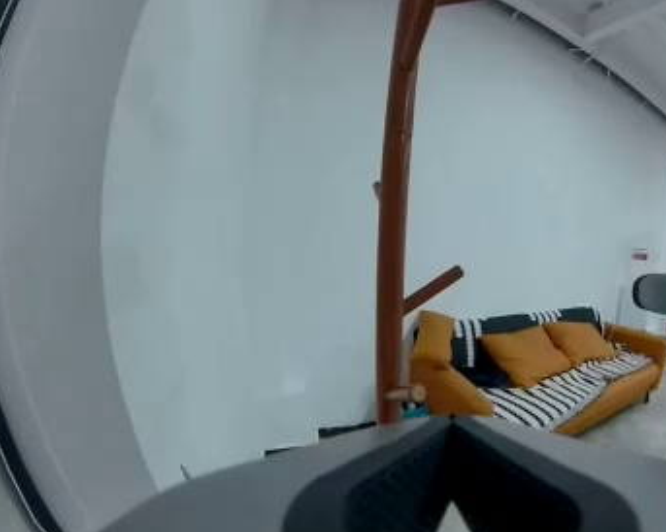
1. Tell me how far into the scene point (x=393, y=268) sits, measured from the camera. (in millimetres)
Its depth is about 321 millimetres.
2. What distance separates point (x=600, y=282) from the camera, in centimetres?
The camera is 163.5 centimetres from point (x=600, y=282).
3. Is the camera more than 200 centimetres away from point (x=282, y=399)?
No.
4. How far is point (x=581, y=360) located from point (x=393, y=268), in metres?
Roughly 1.709 metres in a straight line.
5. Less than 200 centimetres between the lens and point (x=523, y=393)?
Yes.
